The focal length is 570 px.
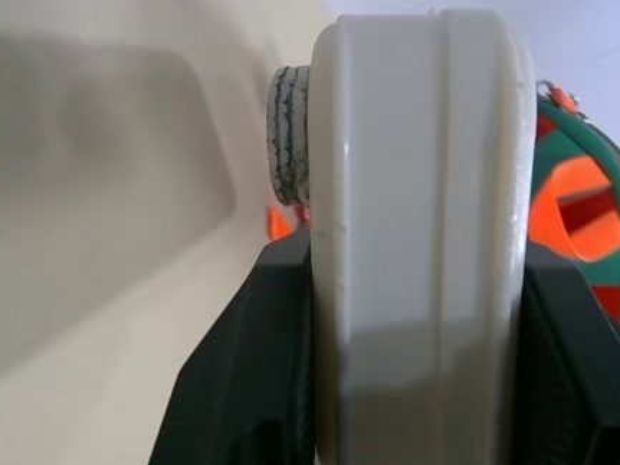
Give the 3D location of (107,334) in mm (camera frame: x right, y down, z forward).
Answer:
(-52, 26, 151)

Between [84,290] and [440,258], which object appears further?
[84,290]

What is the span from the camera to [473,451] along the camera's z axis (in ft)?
0.24

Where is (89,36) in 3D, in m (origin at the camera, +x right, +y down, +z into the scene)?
(-0.065, -0.058, 0.172)

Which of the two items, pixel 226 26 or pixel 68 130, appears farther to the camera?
pixel 226 26

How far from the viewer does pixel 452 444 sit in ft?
0.24

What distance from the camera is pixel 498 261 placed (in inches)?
2.62

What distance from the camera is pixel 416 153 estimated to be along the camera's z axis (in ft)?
0.22

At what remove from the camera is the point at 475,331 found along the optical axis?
0.224 ft

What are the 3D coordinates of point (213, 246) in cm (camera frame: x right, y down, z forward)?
(-3.4, 0.5, 20.8)

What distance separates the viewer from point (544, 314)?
0.215ft

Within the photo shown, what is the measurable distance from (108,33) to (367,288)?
148 millimetres

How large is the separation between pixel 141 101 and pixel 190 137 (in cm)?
2.6

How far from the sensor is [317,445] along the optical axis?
76 millimetres

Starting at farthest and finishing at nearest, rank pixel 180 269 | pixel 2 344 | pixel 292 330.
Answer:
pixel 180 269
pixel 2 344
pixel 292 330

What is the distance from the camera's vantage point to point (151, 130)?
0.19 meters

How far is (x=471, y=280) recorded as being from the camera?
0.221ft

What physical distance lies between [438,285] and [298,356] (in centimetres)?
1.9

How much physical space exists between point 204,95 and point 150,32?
0.03 meters

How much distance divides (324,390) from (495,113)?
0.133ft

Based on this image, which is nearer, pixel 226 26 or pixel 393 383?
pixel 393 383

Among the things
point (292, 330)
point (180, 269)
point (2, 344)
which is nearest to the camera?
point (292, 330)
